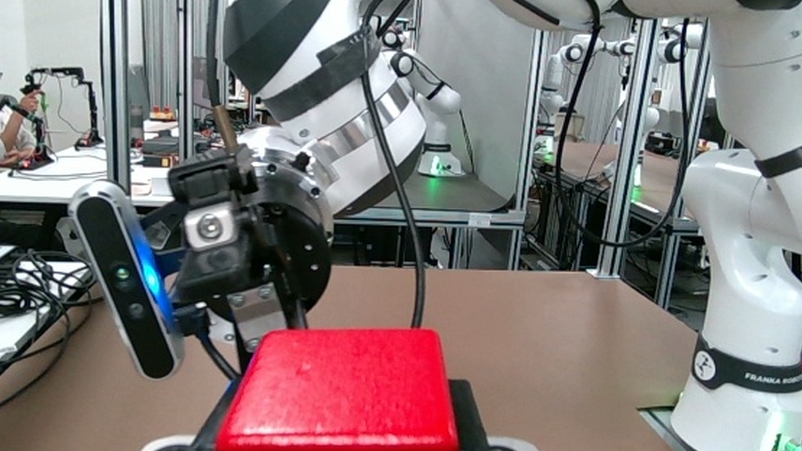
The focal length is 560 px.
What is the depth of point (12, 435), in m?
0.680
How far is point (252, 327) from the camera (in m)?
0.336
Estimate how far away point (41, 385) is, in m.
0.784
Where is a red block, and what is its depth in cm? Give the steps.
Pixel: (337, 443)
Edge pixels: (218, 433), (455, 433)
Size in the image = 455 - 218 = 237 px
Actual size ~ 5.2 cm
Depth = focal length * actual size / size in the image = 560 * 5.2 / 237 = 12.3 cm
